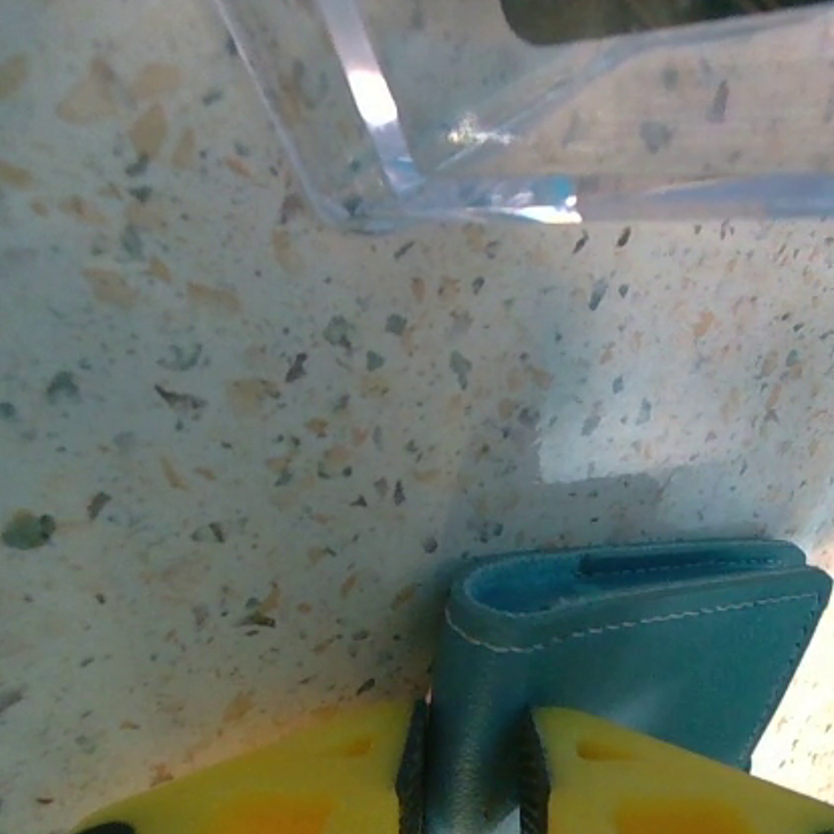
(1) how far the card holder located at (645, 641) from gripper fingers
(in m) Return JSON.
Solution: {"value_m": 0.024}
